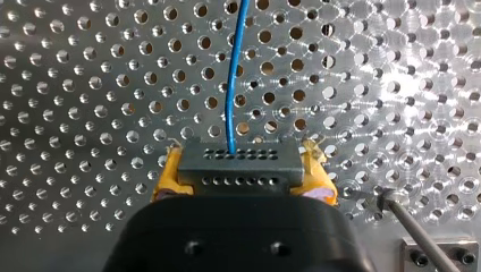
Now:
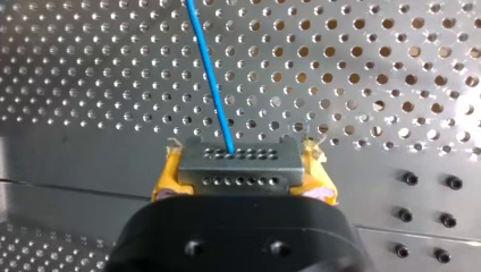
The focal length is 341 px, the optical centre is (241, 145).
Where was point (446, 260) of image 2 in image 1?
out of view
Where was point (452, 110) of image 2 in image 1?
hidden
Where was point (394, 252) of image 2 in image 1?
out of view
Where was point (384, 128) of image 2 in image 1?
hidden
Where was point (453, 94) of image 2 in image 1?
hidden
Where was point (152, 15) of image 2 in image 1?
out of view
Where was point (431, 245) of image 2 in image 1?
out of view
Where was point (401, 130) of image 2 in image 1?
hidden
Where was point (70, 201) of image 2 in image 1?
out of view
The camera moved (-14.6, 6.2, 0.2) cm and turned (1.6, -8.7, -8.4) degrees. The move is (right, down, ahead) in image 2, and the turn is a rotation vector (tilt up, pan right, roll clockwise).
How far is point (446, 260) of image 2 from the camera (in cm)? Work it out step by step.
In image 1: out of view, so can't triangulate
Estimated depth ≈ 26.9 cm
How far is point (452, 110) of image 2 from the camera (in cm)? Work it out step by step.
In image 1: hidden, so can't triangulate
Estimated depth ≈ 25.2 cm
